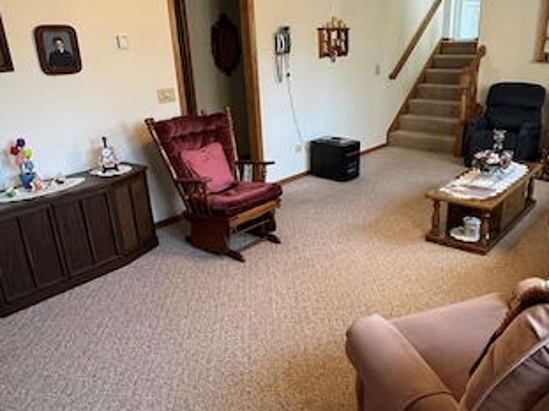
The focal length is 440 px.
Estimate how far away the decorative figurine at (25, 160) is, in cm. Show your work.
Endpoints: (15, 139), (32, 190)
True span ≈ 34.8 cm
Span in pixels = √((32 - 15)² + (190 - 139)²) = 54 px
Depth = focal length · true span / span in pixels = 440 · 34.8 / 54 = 283.6 cm
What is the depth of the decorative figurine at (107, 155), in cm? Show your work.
Endpoints: (103, 136), (110, 172)
True span ≈ 27.3 cm
Span in pixels = √((110 - 103)² + (172 - 136)²) = 37 px
Depth = focal length · true span / span in pixels = 440 · 27.3 / 37 = 324.6 cm
